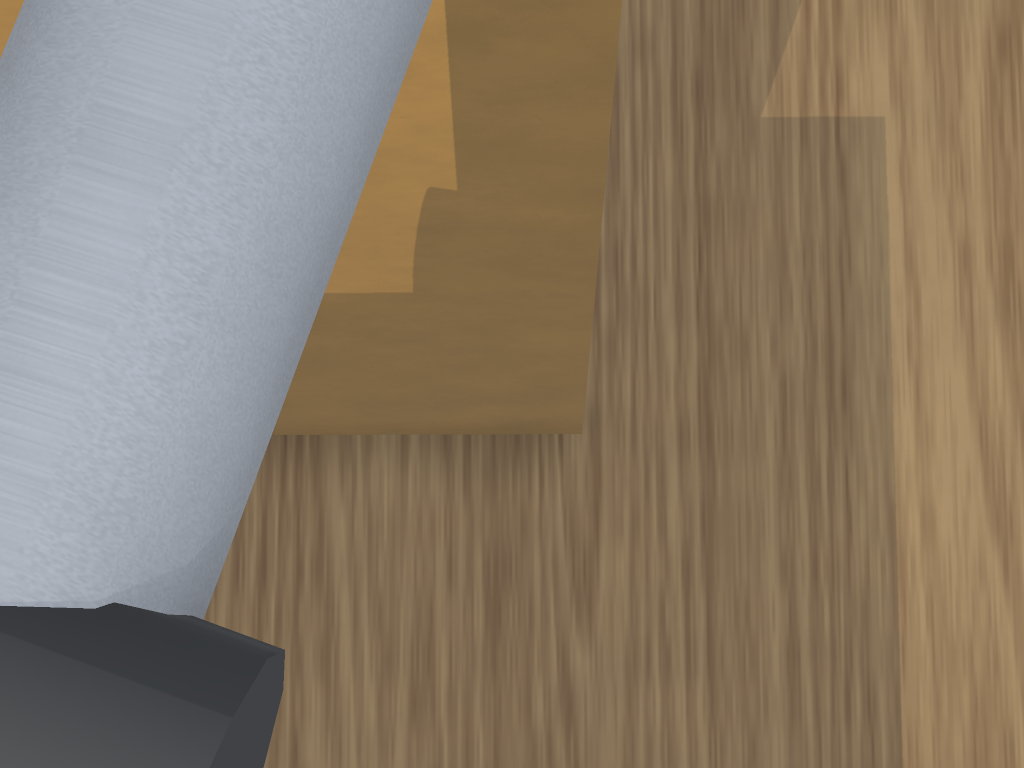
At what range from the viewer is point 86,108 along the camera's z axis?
579 mm

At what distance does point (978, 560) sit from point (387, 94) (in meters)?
1.642

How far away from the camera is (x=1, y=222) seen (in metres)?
0.576

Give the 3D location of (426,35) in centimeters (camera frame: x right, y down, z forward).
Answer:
(-3.5, -14.3, 146.5)

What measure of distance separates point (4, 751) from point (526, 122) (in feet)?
3.511

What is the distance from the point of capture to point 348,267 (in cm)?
183.1

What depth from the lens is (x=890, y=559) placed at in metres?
2.216

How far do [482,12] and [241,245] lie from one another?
2.847ft

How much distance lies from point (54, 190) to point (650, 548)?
1.657 metres

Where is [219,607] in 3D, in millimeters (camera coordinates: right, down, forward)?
(-181, 138, 2210)

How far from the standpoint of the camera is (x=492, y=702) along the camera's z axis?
7.207 ft

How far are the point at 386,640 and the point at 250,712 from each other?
164.9 centimetres

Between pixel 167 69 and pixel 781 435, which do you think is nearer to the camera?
pixel 167 69

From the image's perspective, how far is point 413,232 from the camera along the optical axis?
176.5cm

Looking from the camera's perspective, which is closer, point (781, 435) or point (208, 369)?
point (208, 369)

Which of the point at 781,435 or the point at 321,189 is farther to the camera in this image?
the point at 781,435

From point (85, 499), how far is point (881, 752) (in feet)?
5.479

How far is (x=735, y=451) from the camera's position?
7.321ft

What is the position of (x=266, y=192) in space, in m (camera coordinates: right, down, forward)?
(-0.040, -0.031, 0.583)

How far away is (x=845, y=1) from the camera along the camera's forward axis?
2.297 m

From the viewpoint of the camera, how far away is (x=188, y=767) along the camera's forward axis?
0.534 meters
